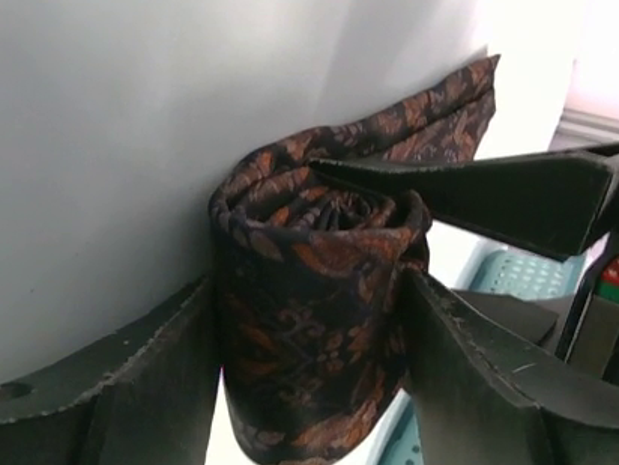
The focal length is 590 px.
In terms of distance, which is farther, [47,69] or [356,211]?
[356,211]

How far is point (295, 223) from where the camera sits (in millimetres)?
154

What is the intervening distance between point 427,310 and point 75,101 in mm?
78

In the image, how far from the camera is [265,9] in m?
0.146

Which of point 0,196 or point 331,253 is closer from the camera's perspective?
point 0,196

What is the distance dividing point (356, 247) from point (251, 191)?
35 mm

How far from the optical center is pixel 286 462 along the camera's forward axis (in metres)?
0.147

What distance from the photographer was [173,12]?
120 millimetres

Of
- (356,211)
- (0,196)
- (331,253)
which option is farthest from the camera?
(356,211)

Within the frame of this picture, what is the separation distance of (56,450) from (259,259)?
6.8 cm

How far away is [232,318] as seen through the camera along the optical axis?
134mm

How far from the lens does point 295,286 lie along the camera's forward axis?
12.6 cm

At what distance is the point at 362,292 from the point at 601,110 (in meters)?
0.667

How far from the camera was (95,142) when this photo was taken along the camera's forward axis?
11.3 centimetres

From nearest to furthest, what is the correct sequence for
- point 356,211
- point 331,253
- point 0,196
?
point 0,196 → point 331,253 → point 356,211

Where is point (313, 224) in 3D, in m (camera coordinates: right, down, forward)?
(0.000, -0.002, 0.154)

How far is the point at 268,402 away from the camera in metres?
0.140

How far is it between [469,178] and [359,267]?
0.133 ft

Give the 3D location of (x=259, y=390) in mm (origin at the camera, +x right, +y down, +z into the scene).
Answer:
(-12, 37, 139)

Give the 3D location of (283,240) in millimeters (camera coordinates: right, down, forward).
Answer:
(-6, 2, 123)

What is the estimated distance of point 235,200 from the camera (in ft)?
0.472

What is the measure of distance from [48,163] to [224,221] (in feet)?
0.123

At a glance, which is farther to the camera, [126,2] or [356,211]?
[356,211]
